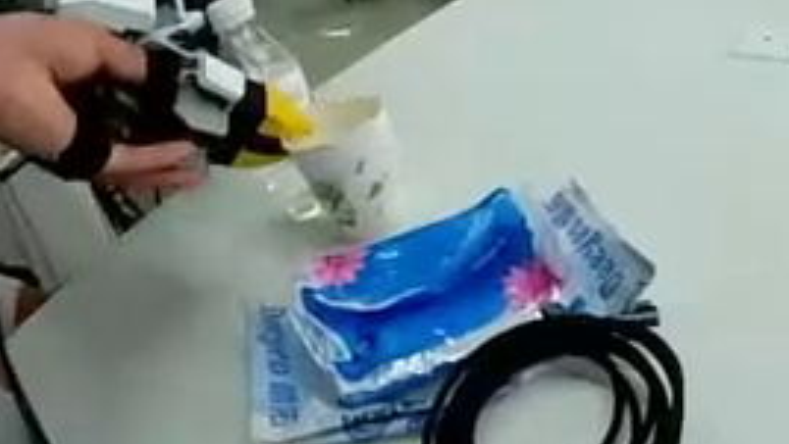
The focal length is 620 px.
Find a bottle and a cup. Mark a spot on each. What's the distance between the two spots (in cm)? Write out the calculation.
Bottle: pixel (248, 45), depth ~ 40.3 cm
Cup: pixel (345, 157), depth ~ 38.1 cm
Difference in the image plane ~ 11.1 cm
Depth difference = 40.3 - 38.1 = 2.2 cm
Total distance = sqrt(difference in the image plane**2 + depth difference**2) = sqrt(11.1**2 + 2.2**2) = 11.3 cm
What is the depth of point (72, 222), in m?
1.350
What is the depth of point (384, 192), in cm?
40.7
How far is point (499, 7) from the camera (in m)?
0.788
